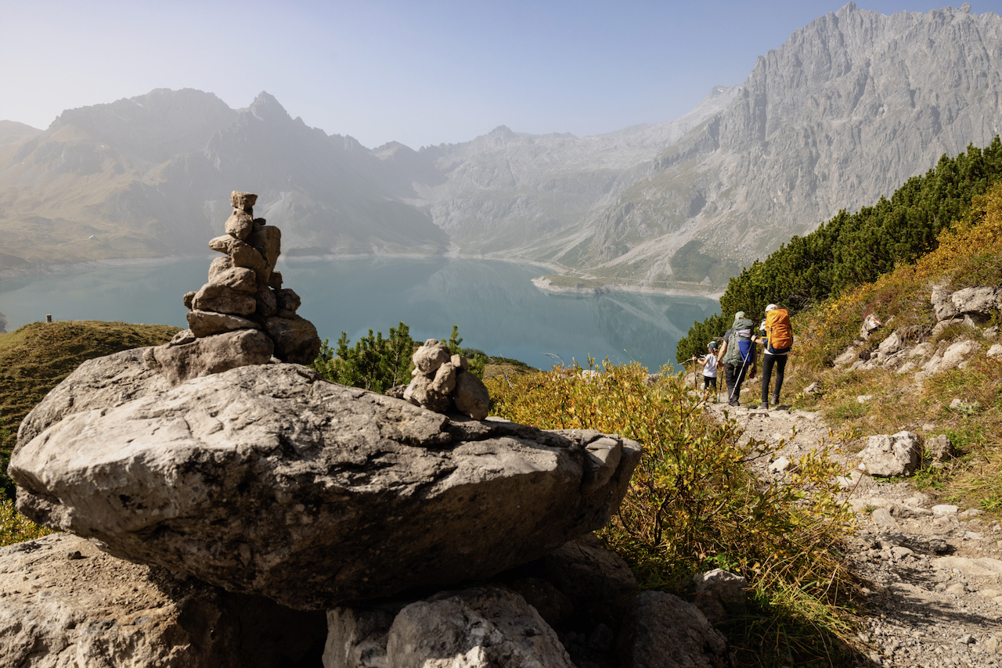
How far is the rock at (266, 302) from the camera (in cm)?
566.8
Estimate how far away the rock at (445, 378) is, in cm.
472.7
